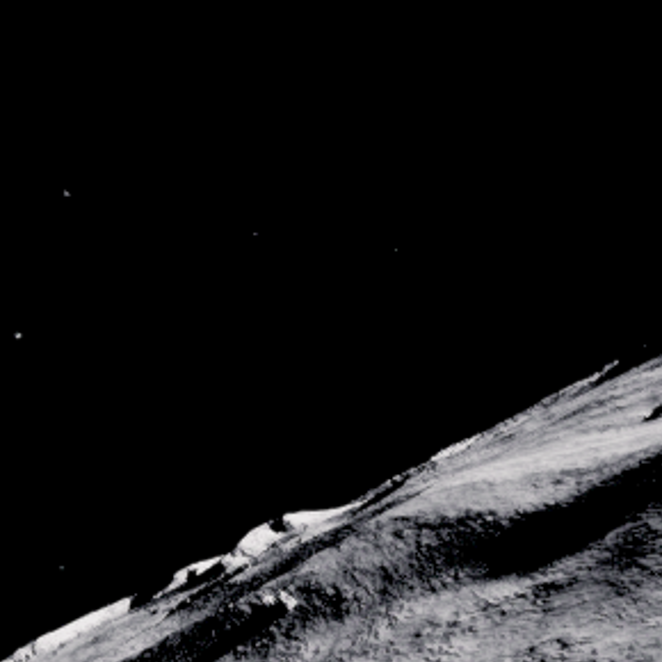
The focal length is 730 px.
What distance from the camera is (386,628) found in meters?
75.3

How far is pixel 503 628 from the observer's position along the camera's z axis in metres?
56.8

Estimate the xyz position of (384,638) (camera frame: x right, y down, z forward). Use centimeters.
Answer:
(584, 3261, 7262)

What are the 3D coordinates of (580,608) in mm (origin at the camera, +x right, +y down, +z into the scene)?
(18846, 21057, 50438)

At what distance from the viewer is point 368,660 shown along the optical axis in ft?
221

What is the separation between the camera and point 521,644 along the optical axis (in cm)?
5009

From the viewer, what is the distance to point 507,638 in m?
53.7

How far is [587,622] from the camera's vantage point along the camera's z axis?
152ft

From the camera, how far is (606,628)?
4238 centimetres

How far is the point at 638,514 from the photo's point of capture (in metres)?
66.9

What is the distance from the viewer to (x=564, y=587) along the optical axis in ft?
194
